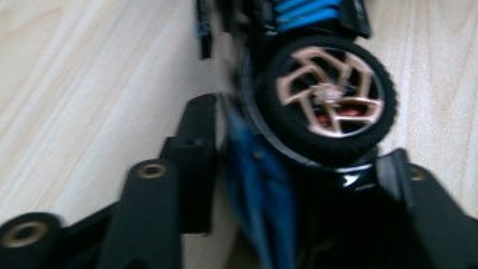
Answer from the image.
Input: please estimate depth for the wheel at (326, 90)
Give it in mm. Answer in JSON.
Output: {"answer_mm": 65}
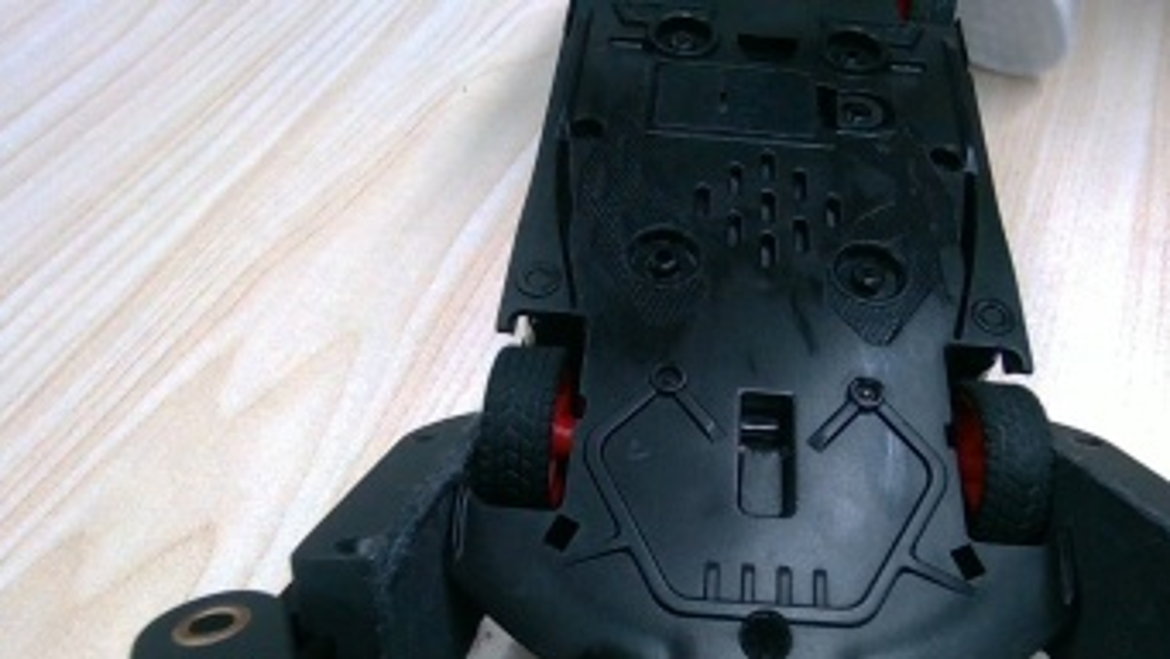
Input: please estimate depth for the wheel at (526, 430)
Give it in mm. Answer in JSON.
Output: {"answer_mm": 78}
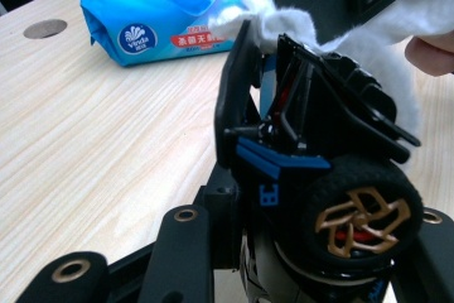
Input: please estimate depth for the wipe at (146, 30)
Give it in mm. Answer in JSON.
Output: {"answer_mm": 263}
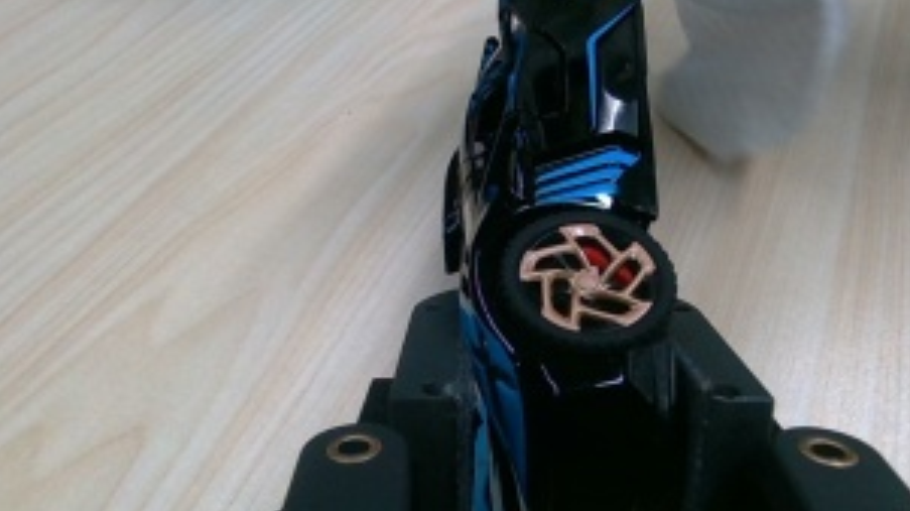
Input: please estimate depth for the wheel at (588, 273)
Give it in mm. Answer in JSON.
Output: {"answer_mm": 71}
